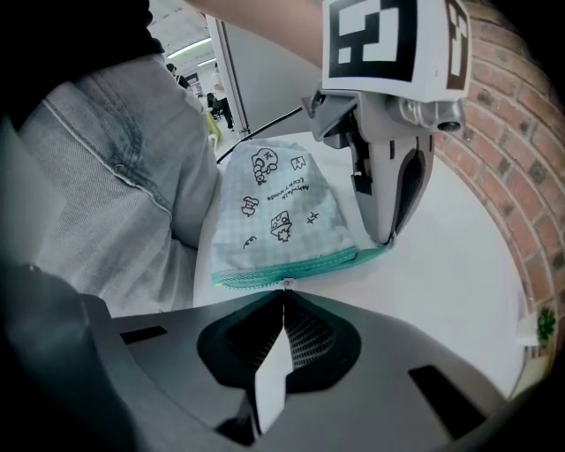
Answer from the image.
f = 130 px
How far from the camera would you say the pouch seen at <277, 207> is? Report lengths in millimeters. 144
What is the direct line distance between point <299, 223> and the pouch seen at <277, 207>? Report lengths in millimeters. 32
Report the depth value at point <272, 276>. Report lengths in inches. 5
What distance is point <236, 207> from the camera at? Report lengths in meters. 0.15
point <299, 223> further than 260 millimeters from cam No.
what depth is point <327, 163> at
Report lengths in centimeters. 22
